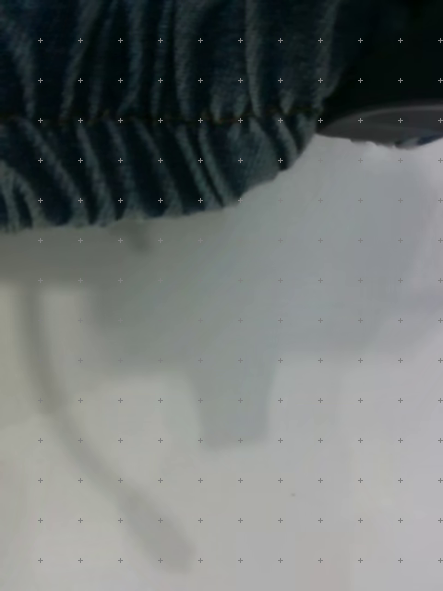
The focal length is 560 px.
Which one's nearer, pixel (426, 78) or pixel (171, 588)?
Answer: pixel (426, 78)
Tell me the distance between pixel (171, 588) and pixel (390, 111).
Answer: 0.220 m
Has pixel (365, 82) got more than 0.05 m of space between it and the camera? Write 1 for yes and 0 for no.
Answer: 1
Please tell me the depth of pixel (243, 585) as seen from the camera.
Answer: 0.255 m
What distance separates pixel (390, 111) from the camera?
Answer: 0.109 m
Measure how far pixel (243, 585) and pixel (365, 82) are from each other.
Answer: 0.228 m
